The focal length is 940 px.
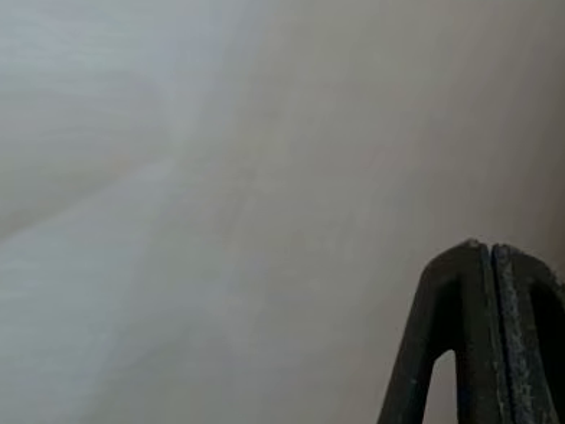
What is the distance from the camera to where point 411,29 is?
0.194 m

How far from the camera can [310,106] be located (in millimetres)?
178

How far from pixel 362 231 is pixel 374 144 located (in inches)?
0.70

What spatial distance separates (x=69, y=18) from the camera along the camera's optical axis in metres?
0.142

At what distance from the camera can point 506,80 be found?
0.220 metres

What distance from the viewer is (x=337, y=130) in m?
0.184

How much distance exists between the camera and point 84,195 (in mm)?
148

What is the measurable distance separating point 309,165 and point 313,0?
30 millimetres

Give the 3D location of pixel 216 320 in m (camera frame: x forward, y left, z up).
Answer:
(0.171, 0.011, -0.020)

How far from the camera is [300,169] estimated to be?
179 millimetres

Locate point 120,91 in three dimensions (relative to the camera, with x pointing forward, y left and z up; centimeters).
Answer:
(14.9, 2.4, 1.8)

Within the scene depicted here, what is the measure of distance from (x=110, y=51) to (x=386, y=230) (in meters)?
0.076

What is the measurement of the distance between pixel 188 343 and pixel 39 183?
41 millimetres

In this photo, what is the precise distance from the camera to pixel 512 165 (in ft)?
0.743

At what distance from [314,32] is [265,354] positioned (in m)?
0.061

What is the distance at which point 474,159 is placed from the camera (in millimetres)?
217

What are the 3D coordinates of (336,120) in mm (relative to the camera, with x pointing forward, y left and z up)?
(183, -11, 17)
